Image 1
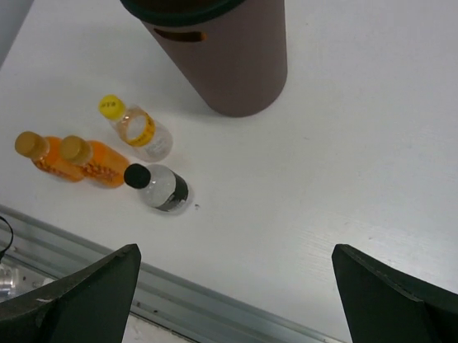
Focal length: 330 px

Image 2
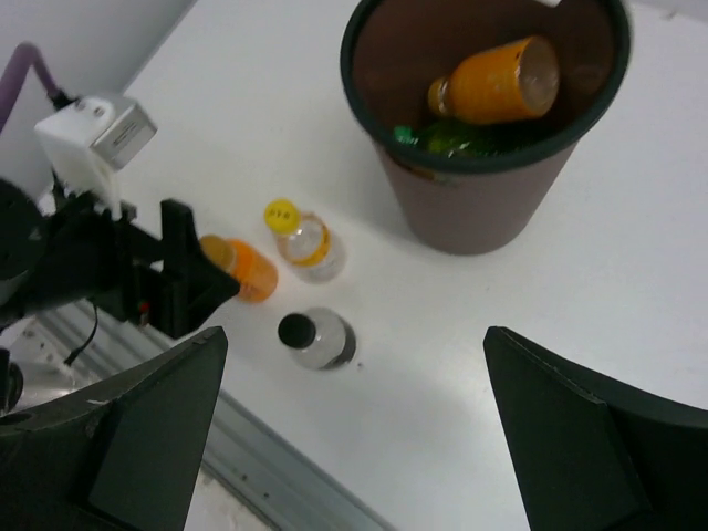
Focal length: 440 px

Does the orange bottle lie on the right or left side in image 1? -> Left.
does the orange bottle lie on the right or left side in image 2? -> Left.
